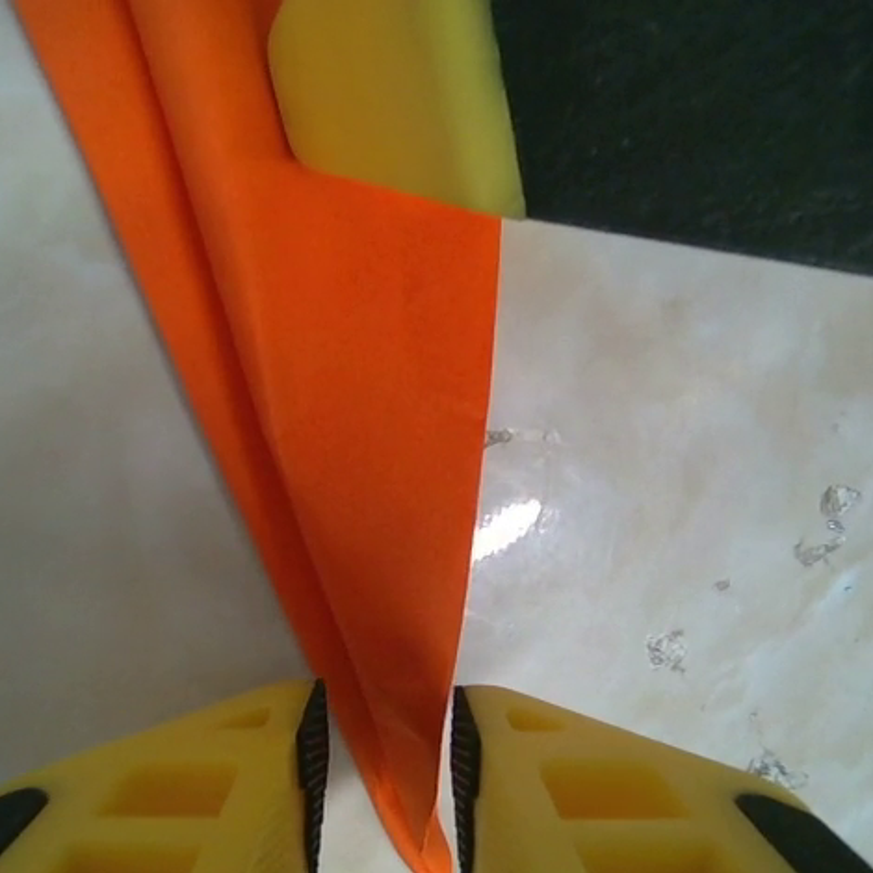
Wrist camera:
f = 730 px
Left/right offset of the orange sheet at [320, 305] with respect to the end effector, in metres?
Answer: 0.009m to the left
How far must you still advance to be level with the orange sheet, in metres?
Answer: 0.023m
